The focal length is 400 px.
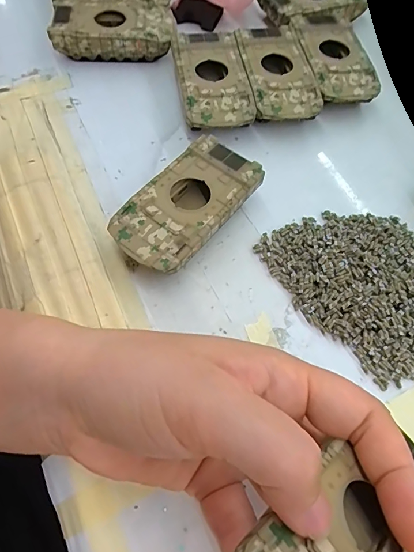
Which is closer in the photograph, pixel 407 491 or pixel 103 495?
pixel 407 491

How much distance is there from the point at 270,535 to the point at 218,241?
16.8cm

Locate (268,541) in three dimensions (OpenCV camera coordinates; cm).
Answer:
(1.8, 7.8, 11.7)

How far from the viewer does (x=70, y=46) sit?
31.3 cm

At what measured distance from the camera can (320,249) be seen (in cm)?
24.5

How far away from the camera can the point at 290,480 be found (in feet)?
0.356

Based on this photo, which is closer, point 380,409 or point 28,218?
point 380,409

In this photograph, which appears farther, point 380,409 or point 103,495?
point 103,495

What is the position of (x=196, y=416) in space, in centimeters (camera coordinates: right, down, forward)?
(-0.3, 3.9, 11.1)

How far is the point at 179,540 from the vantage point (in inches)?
6.98

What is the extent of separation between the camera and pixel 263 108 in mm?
285

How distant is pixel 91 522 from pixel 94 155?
0.734 ft

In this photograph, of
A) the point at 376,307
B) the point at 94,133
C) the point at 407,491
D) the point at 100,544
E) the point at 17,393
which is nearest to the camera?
the point at 407,491

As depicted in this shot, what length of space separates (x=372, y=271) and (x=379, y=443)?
0.126 m

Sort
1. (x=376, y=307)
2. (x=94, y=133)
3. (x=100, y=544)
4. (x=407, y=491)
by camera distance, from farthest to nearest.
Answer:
(x=94, y=133) → (x=376, y=307) → (x=100, y=544) → (x=407, y=491)

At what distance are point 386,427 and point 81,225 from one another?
0.197 meters

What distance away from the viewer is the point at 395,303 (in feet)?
0.755

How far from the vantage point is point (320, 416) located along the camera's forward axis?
0.483 ft

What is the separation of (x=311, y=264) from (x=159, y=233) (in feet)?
0.306

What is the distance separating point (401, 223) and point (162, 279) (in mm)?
161

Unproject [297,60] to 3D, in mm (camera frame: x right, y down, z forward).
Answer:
(70, -167, 308)

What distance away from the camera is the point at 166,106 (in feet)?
0.999

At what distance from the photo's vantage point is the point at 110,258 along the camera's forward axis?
24.0 cm
